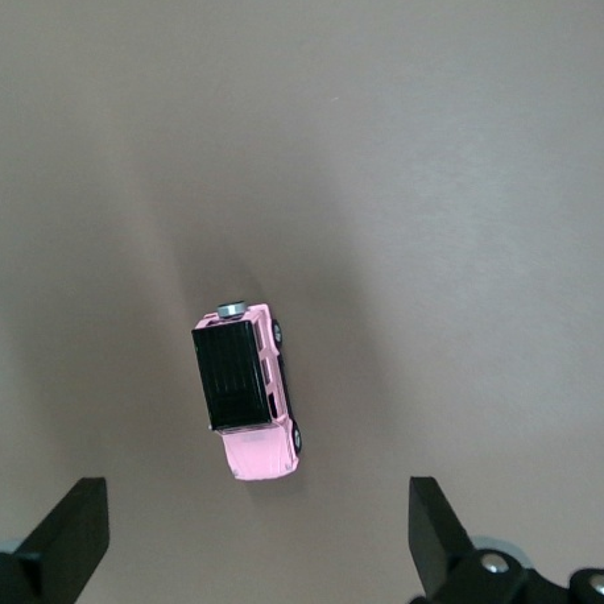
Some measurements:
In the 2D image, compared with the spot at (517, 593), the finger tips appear higher.
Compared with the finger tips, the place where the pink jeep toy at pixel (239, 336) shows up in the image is higher.
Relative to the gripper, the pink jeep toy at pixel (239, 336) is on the left.
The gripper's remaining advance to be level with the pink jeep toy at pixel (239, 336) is 17.4 cm.
